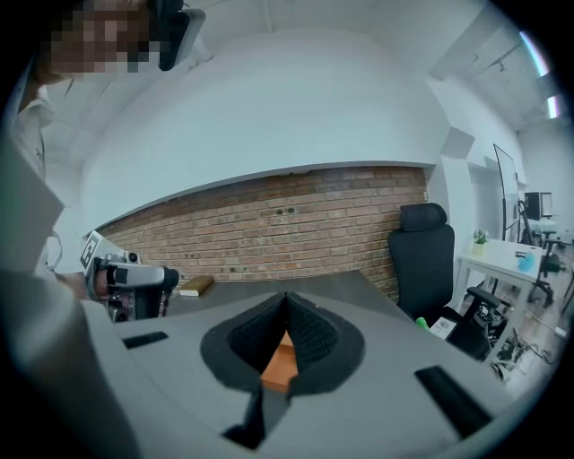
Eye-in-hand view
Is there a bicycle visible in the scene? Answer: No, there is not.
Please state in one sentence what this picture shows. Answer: The picture shows a wide-angle view of a grey table in a workspace, with a dark gripper in the foreground positioned around an orange-brown object.
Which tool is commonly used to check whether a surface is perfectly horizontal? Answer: A spirit level.
What's the camera's distance to the small tan block at <195, 285>? [mm] Answer: 754 millimeters
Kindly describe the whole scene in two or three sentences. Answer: A dark gripper is seen above a grey tabletop in a white-walled room, with a section of exposed brick behind the table. A black chair with a headrest and a white desk bearing a small plant stand to the right. Another mechanical device is visible on the left, near a brownish block-like object on the table.
what is distance of the brick wall at <268, 224> to the camera
[mm] Answer: 840 millimeters
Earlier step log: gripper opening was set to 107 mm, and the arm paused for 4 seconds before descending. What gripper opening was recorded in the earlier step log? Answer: The recorded gripper opening was 107 mm.
